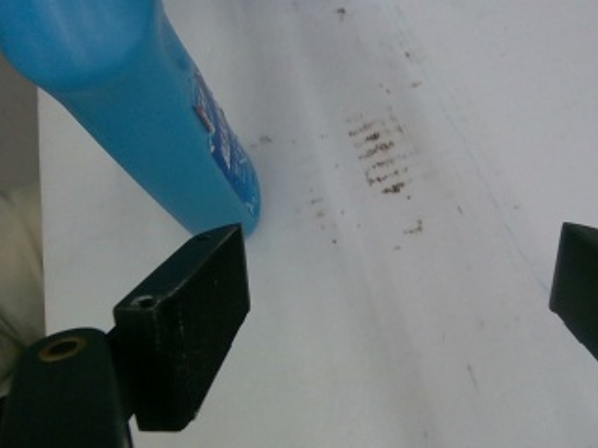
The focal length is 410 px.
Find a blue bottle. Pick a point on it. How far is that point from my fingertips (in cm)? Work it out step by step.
Where the fingertips would meet: at (393, 254), depth: about 11.2 cm
Blue bottle: at (96, 51), depth: about 12.5 cm
Ahead = object depth - fingertip depth = 12.5 - 11.2 = 1.3 cm
Right of the fingertips: about -9.1 cm
Down from the fingertips: about -6.2 cm
Total distance = sqrt(ahead^2 + right^2 + down^2) = sqrt(1.3^2 + (-9.1)^2 + (-6.2)^2) = 11.1 cm
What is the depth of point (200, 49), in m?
0.34
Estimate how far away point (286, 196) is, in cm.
28.2
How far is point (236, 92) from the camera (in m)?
0.32
